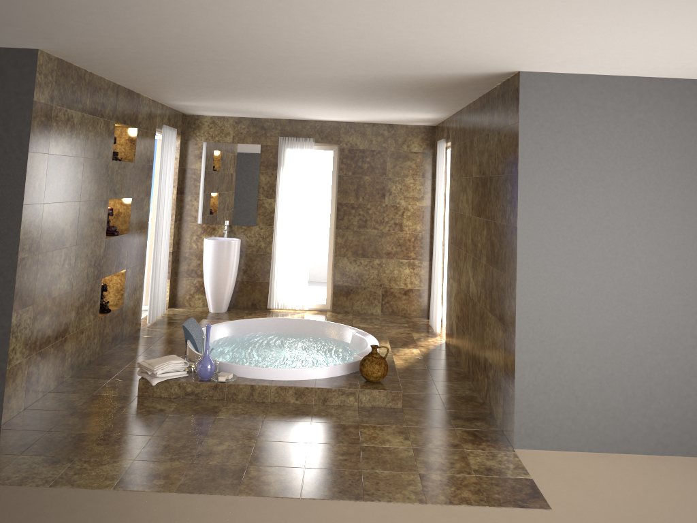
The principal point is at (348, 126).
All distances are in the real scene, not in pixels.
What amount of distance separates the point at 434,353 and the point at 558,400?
7.25 ft

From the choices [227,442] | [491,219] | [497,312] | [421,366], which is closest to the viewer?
[227,442]

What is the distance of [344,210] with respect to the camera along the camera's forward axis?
777cm

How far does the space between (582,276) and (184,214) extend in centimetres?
532

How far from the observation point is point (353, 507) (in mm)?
3050

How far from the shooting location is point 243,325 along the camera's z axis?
6109mm

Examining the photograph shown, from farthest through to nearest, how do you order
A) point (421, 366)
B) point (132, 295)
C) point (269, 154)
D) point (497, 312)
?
point (269, 154) > point (132, 295) > point (421, 366) > point (497, 312)

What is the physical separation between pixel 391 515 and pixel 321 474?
54cm

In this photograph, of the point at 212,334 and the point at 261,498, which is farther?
the point at 212,334

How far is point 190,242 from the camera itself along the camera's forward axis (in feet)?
25.3

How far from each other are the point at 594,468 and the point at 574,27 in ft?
8.86

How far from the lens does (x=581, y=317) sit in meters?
3.92

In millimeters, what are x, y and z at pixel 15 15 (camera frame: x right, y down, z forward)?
(-1823, -606, 3218)

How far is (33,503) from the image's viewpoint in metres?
2.95

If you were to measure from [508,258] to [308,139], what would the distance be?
13.4 ft

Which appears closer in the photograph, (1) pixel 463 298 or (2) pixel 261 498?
(2) pixel 261 498

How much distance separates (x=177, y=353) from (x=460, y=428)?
2.52 meters

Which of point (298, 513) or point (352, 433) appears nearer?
point (298, 513)

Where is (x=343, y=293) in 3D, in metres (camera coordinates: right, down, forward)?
(-0.07, 2.17, 7.66)

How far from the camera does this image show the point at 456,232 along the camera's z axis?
610 centimetres

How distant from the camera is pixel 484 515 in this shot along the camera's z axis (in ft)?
9.93

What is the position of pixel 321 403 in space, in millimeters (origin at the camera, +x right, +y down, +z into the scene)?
(-203, 2095, 4445)

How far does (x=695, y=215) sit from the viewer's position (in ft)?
13.1
